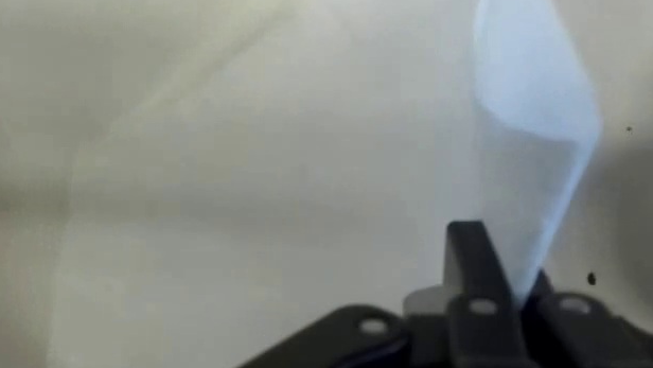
Need the farther of the tissue located at (345, 129) and the spot at pixel (512, 361) from the camera.
=> the tissue located at (345, 129)
Camera distance of the spot at pixel (128, 74)?
=> 8.3 inches
What's the straight distance from the spot at pixel (148, 177) over to the spot at pixel (438, 248)?
=> 3.7 inches
Please determine how far apart the spot at pixel (512, 361) and the tissue located at (345, 129) are.
=> 5.1 inches
Could you estimate how far the spot at pixel (418, 357) is from the camera?
=> 4.8 inches
Please tell me the depth of the spot at pixel (25, 350) as seen from the camera.
=> 10.2 inches
